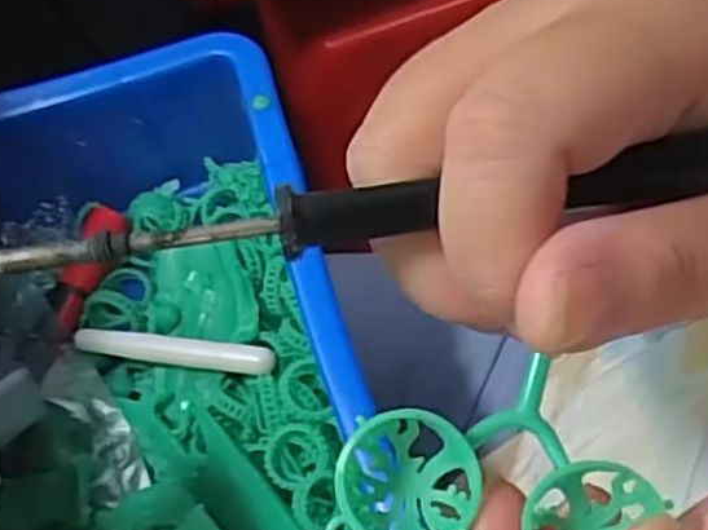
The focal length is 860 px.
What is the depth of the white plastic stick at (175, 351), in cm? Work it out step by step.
Opposite edges: (73, 341), (275, 362)
Real size: about 8.0 cm
Size in the image = sqrt((275 - 73)^2 + (362 - 341)^2) = 203 px
Distance = focal length * real size / size in the image = 860 * 8.0 / 203 = 33.9 cm
